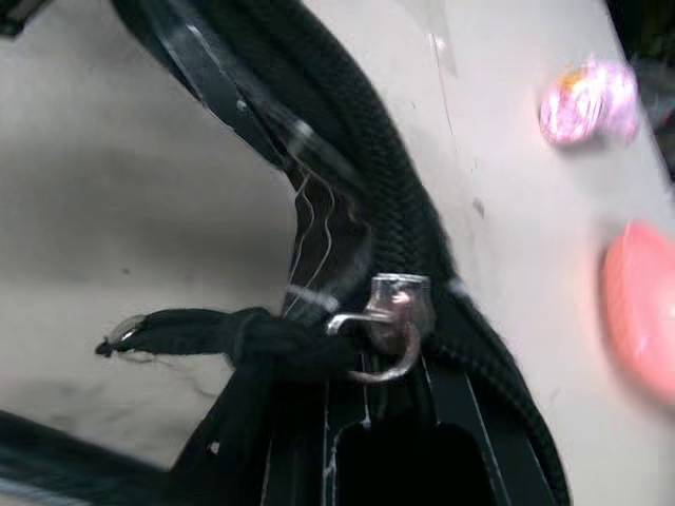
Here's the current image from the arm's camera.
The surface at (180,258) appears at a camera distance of 16.2 cm.
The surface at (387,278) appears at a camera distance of 6.9 cm.
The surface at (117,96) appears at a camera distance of 16.7 cm.
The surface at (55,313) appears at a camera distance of 13.3 cm.
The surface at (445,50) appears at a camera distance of 32.2 cm.
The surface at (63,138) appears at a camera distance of 15.2 cm.
